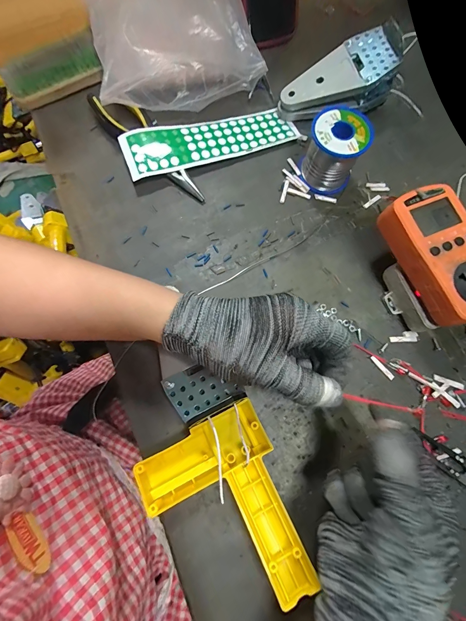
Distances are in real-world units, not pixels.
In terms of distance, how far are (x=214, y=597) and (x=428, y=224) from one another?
1.253ft

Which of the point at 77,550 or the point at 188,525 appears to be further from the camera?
the point at 188,525

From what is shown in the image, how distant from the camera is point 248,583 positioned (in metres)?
0.255

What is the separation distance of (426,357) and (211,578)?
0.966 feet

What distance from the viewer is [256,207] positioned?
35.6 centimetres

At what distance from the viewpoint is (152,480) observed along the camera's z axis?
265 millimetres

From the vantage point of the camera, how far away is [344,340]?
0.686 ft

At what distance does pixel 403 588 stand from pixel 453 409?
19.5 centimetres

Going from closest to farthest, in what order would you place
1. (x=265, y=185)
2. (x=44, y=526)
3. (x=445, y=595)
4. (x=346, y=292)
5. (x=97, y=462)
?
(x=445, y=595)
(x=44, y=526)
(x=97, y=462)
(x=346, y=292)
(x=265, y=185)

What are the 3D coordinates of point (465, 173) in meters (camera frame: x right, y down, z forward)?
(0.301, -0.178, 0.379)

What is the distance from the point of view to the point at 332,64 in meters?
0.364

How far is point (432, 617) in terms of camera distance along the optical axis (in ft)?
0.515

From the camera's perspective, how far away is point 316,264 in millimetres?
337

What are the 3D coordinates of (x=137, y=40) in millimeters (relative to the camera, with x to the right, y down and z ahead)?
(-107, -303, 328)

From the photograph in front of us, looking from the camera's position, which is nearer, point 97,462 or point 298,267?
point 97,462

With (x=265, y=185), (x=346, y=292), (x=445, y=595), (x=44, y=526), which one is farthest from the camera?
(x=265, y=185)

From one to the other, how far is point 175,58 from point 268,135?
13.4cm

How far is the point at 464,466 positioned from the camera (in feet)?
0.919

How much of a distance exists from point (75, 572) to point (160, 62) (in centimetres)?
46.6

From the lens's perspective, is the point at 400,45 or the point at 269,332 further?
the point at 400,45

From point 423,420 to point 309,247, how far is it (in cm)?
21.5

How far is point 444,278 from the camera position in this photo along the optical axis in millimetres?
256

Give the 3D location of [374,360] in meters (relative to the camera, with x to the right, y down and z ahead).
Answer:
(0.149, 0.052, 0.307)
